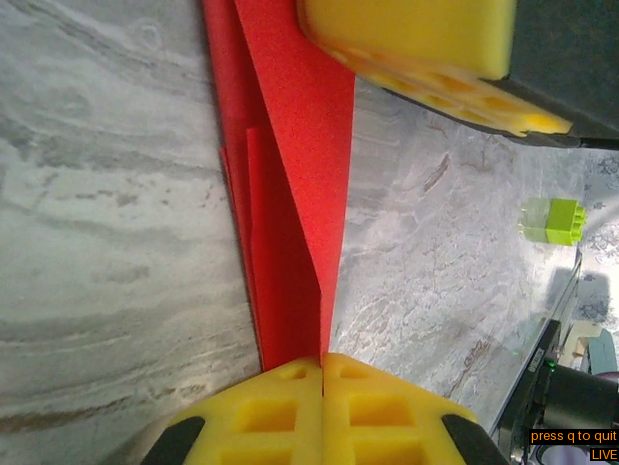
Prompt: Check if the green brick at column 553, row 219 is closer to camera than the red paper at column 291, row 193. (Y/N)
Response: N

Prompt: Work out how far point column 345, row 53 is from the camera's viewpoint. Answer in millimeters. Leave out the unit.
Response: 77

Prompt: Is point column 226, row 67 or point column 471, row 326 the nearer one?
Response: point column 226, row 67

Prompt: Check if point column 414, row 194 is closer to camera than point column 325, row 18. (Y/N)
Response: N

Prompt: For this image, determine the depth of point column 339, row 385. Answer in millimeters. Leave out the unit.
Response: 73

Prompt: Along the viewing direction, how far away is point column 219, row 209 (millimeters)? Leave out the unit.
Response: 74

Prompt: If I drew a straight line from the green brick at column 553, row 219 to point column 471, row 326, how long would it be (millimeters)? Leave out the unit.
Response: 186

